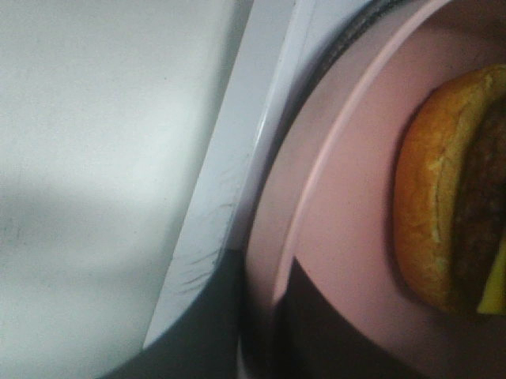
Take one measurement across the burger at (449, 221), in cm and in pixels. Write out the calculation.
Actual span ≈ 8.3 cm
Edges: (449, 80), (449, 312)
Span in pixels = 312 - 80 = 232 px
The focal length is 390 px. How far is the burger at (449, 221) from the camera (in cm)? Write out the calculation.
Depth = focal length · actual span / span in pixels = 390 · 8.3 / 232 = 14.0 cm
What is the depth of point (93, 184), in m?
0.147
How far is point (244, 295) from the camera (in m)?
0.099
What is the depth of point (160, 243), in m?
0.166
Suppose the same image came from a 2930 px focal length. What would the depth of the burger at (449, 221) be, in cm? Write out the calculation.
Depth = focal length · actual span / span in pixels = 2930 · 8.3 / 232 = 104.8 cm
